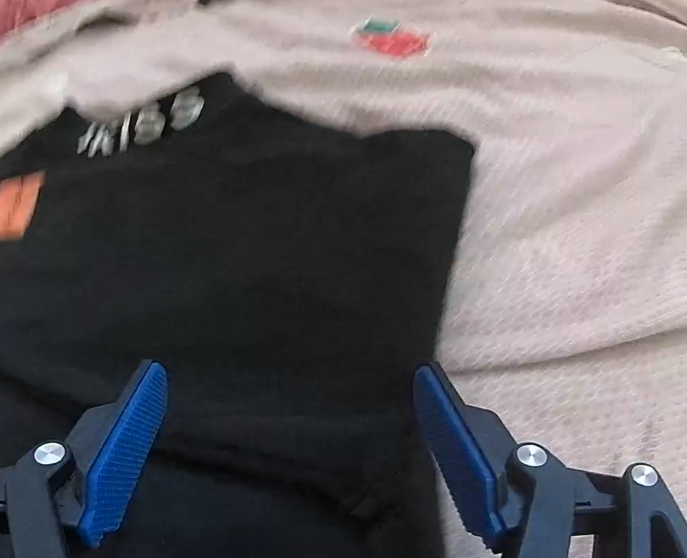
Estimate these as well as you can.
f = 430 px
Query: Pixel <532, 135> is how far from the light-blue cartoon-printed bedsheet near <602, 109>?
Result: Not in view
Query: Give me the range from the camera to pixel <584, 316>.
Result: About 5.9 inches
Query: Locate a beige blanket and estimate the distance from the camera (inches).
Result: <606, 151>, 7.8 inches
